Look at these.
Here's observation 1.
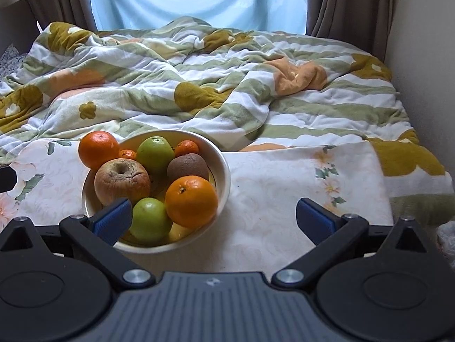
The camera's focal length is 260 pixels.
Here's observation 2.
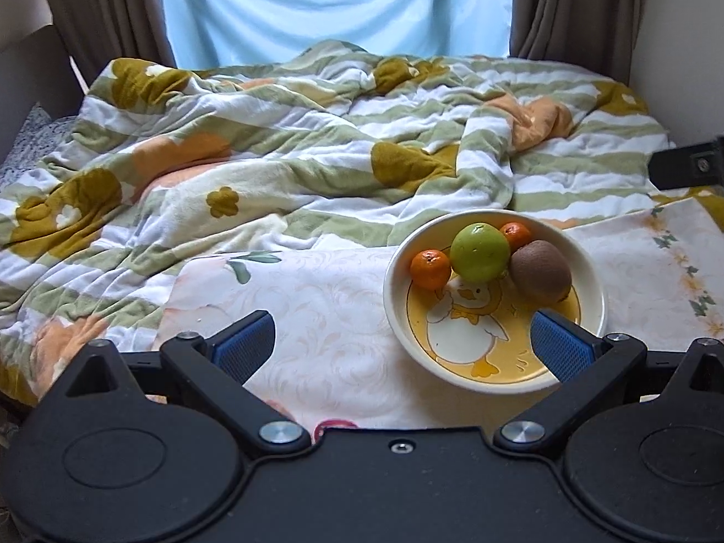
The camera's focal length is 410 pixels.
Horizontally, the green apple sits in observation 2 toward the right.
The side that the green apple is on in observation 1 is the left.
